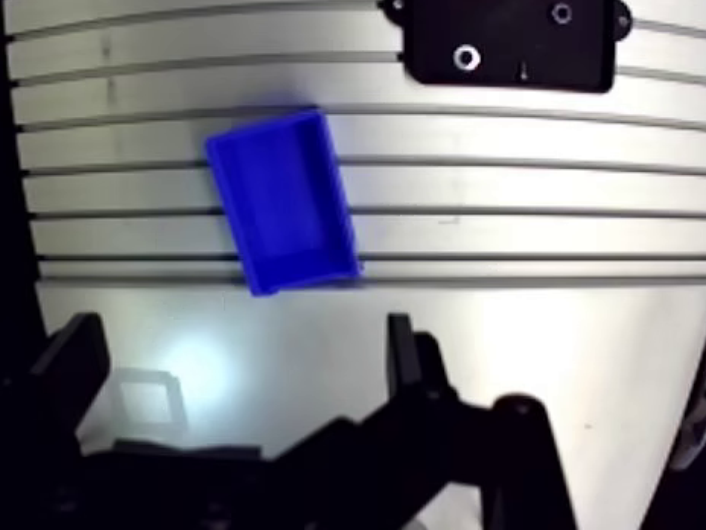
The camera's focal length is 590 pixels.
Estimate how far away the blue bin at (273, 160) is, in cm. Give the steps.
Actual span ≈ 10.5 cm
Edges: (228, 220), (343, 190)
Span in the image = √((343 − 228)² + (220 − 190)²) = 119 px
Depth = focal length × actual span ÷ span in the image = 590 × 10.5 ÷ 119 = 52.1 cm
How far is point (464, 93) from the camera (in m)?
0.531
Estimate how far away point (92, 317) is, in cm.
16.1
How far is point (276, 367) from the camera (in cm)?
63.5
